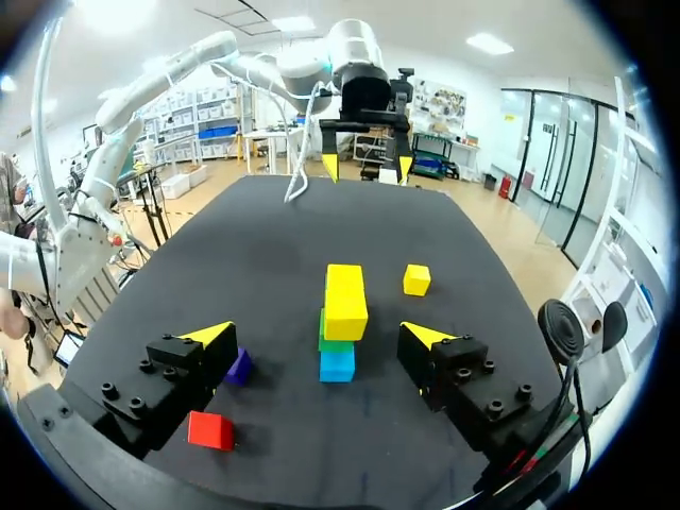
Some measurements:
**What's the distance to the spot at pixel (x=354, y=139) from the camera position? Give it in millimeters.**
~3743 mm

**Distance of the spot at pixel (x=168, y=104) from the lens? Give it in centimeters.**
~338.3 cm

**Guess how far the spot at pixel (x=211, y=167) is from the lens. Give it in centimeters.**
~365.3 cm

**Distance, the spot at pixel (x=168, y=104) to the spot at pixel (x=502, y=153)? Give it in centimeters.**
~739.6 cm

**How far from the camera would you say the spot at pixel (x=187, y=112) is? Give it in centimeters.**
~351.2 cm

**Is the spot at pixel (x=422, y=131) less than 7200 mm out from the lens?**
yes

